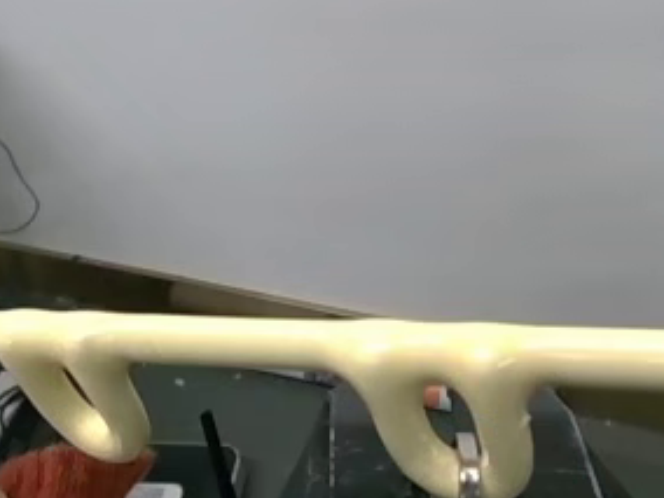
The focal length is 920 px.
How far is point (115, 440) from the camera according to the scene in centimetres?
9.0

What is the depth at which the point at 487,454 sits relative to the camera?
0.070m

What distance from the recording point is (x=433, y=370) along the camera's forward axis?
69mm

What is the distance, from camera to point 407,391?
0.071 m

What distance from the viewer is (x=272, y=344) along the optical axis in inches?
2.97

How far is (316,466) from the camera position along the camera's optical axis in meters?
0.076

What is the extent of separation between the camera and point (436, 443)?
7.2cm

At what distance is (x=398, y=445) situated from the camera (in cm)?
7.2

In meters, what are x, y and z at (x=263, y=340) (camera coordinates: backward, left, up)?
(-0.076, 0.006, -0.008)

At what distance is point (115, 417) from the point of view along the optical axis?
9.0 centimetres
